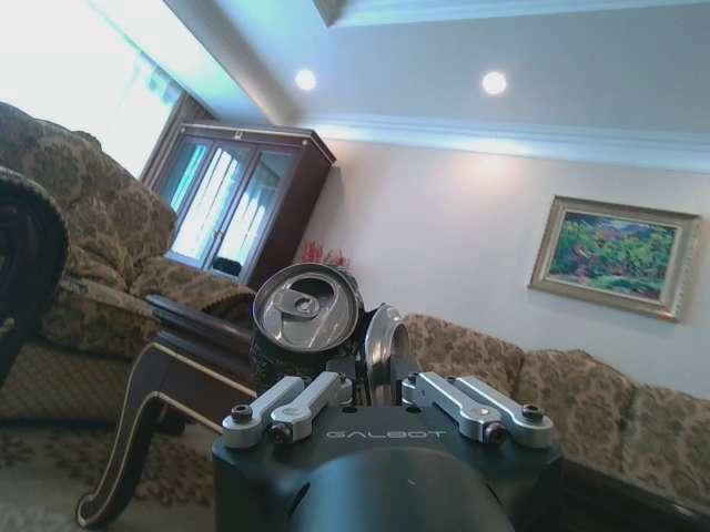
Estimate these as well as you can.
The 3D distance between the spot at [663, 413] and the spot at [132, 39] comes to 4.34 m.
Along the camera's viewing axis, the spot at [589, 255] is 2.56 m out.
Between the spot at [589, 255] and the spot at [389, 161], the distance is 1.61 m.
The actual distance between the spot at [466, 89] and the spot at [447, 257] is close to 1.13 m.
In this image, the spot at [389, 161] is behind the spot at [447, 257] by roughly 0.49 m.
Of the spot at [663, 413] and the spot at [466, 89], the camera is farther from the spot at [466, 89].
